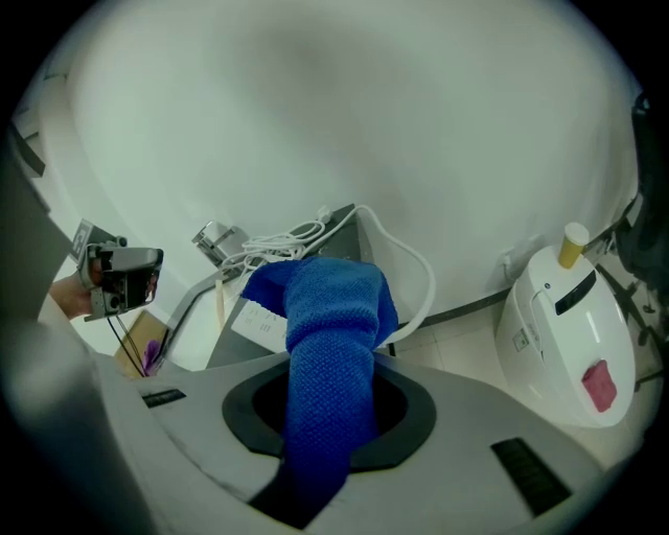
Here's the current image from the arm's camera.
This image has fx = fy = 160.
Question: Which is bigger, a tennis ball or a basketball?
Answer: A basketball is bigger than a tennis ball.

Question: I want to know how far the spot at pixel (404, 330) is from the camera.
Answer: Around 5.5 inches.

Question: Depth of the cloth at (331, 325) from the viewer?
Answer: I'd estimate 2.8 inches.

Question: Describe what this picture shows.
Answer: A wide-angle view shows a gripper with a blue cloth in the middle, a white cable behind it, a rounded white appliance on the right, and a hand holding a device on the left, all in front of a pale wall.

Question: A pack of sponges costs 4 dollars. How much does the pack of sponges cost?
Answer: The pack of sponges costs 4 dollars.

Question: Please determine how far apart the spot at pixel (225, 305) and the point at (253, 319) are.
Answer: 15.6 inches

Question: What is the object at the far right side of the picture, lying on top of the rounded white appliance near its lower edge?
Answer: It looks like a small folded cloth in a pinkish-red colour.

